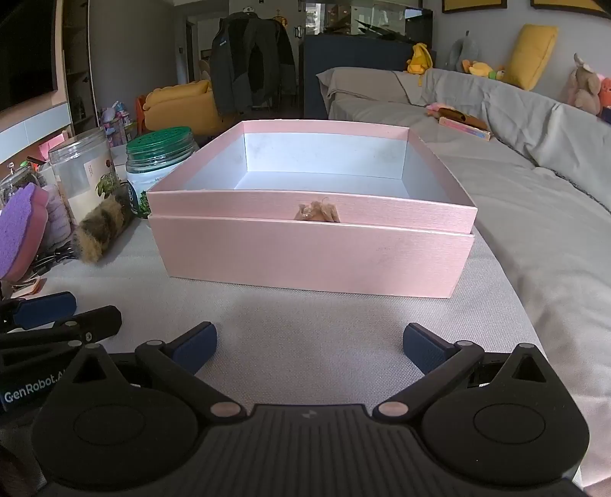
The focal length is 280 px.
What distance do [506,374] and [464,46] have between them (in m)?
1.96

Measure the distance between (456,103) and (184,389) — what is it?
1.66 metres

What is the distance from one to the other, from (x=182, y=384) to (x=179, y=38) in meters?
6.68

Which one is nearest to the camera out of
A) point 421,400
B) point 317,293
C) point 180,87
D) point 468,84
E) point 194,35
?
point 421,400

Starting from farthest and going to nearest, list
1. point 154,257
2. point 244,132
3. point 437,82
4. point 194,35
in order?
point 194,35, point 437,82, point 244,132, point 154,257

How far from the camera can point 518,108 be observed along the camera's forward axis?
83.2cm

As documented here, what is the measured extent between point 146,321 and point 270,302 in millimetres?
83

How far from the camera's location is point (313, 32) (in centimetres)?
159.2

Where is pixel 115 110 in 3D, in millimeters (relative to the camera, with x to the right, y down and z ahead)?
(-2265, -1700, 2406)

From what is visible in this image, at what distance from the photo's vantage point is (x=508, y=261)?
0.37 metres

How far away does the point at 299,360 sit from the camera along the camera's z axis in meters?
0.14

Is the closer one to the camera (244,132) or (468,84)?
(244,132)

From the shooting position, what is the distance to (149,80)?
10.666 feet

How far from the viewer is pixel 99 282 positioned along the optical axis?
18.3cm

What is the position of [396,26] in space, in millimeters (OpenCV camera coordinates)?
(694, -1851, 1662)

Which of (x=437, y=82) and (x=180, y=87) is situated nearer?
(x=437, y=82)

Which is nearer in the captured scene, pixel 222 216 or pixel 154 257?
pixel 222 216

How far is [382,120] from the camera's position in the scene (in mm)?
1034

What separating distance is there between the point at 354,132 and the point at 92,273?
0.986ft

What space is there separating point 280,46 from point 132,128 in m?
2.49

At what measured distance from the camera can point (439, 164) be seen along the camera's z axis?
0.20 metres

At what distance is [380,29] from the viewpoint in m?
1.60

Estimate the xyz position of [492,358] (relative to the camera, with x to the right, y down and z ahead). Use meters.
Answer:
(0.060, 0.033, 0.076)
